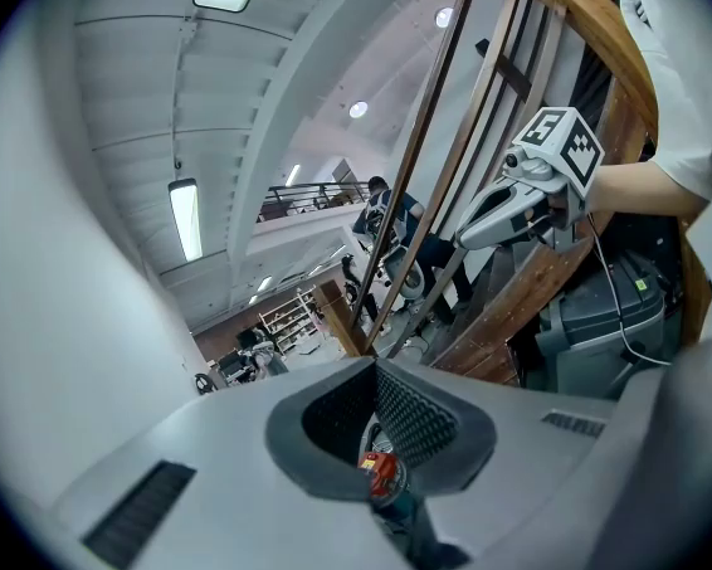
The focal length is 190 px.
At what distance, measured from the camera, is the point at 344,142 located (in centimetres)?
471.7

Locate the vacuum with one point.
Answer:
[381,476]

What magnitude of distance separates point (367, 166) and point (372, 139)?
3.195 ft

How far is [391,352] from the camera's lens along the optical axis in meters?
1.24

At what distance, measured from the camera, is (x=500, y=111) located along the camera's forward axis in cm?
107.3

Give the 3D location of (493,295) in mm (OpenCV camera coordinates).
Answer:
(741, 67, 875)

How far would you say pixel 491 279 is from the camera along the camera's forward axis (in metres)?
1.07

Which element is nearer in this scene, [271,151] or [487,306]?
[487,306]

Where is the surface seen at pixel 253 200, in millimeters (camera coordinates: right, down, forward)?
(-1040, -821, 1678)

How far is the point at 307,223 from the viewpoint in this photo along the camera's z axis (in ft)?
11.99

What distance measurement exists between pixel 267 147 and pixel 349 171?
16.792 ft

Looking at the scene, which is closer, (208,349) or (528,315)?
(528,315)

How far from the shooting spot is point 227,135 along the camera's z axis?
101.2cm

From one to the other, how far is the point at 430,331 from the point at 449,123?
264.2 centimetres

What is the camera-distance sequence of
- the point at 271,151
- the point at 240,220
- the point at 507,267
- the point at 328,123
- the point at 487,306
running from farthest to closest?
the point at 328,123 → the point at 240,220 → the point at 271,151 → the point at 507,267 → the point at 487,306

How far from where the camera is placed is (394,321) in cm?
378.1

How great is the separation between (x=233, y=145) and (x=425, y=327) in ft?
10.21

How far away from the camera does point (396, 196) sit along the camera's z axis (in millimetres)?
774
